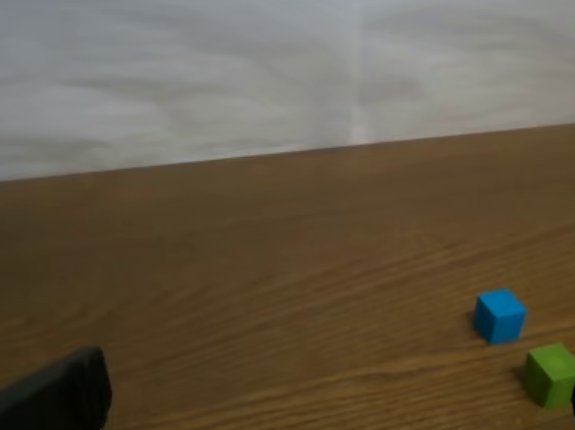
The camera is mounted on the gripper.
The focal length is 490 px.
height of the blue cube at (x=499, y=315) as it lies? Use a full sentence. In this pose, the height of the blue cube at (x=499, y=315) is 2.8 cm.
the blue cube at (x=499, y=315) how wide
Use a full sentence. From the image, the width of the blue cube at (x=499, y=315) is estimated at 3.5 cm.
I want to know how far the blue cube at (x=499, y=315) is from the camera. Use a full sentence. Relative to the camera, the blue cube at (x=499, y=315) sits at a depth of 34.7 cm.
